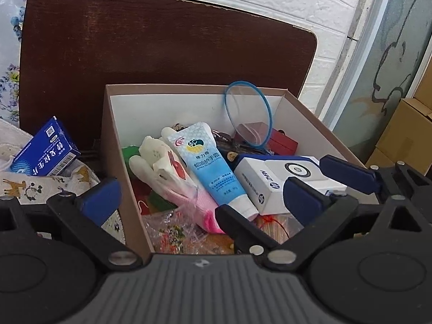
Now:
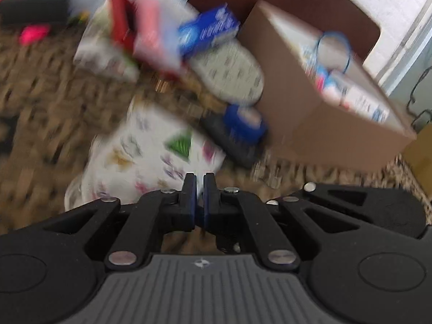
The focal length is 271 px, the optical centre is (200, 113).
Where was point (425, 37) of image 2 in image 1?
[376, 18]
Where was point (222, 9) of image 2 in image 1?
[51, 127]
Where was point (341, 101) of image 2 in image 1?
[260, 214]
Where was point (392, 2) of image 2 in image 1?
out of view
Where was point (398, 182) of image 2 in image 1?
hidden
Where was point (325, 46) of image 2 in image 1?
[237, 96]
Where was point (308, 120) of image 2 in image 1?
hidden
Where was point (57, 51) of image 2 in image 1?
out of view
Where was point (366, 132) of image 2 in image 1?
hidden
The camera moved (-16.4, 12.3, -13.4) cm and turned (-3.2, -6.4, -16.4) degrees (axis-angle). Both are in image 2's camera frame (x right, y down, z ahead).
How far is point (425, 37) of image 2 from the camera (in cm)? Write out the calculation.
Same point in image 1: (376, 18)
Lens distortion: too large to triangulate
Depth by eye ≈ 64.9 cm
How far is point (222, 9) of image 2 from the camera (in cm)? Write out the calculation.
Same point in image 1: (51, 127)
Lens distortion: too large to triangulate
Depth by eye ≈ 41.8 cm
